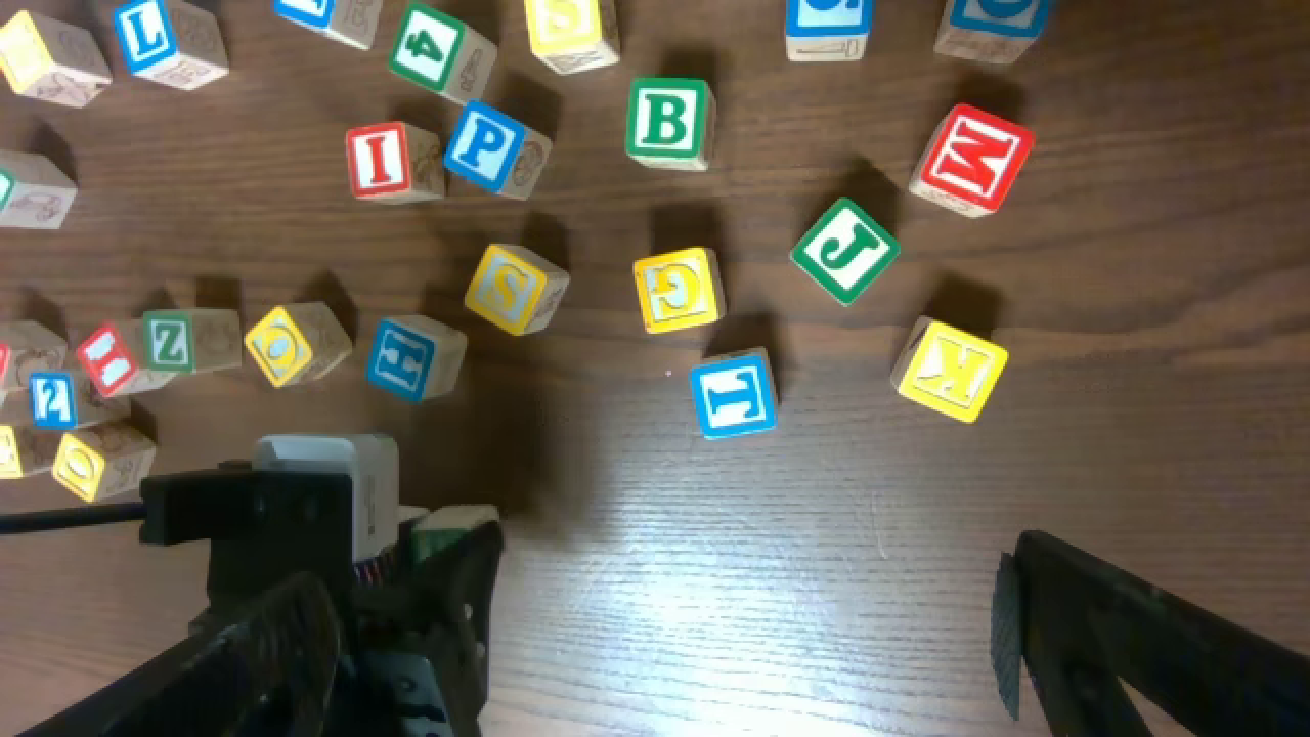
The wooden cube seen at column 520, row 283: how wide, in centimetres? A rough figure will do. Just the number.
4
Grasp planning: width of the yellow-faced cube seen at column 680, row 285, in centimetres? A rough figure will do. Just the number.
3
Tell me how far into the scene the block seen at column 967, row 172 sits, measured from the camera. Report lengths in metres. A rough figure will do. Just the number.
0.23
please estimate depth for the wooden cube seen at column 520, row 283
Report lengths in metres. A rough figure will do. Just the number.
0.28
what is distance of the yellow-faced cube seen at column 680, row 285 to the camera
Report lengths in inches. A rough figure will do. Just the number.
10
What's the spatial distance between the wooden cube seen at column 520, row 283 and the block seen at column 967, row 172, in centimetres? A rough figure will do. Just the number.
18
